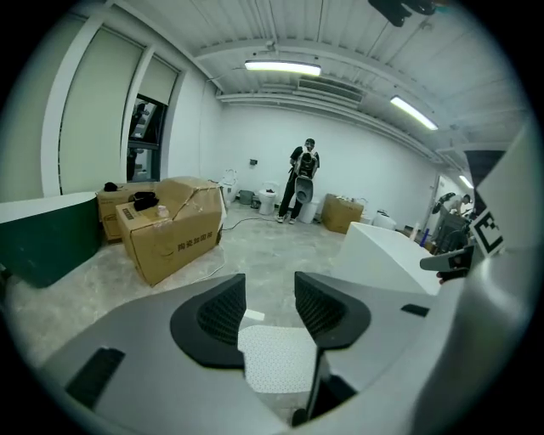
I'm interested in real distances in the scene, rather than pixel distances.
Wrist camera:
| the spot at pixel (328, 257) → the spot at pixel (303, 119) length | 2.93 metres |
| depth of the spot at pixel (328, 257) | 1.45 metres |
| further back: the spot at pixel (165, 221) or the spot at pixel (219, 234) | The spot at pixel (219, 234) |
| foreground pick, the spot at pixel (303, 119) vs the spot at pixel (178, 259) | The spot at pixel (178, 259) |
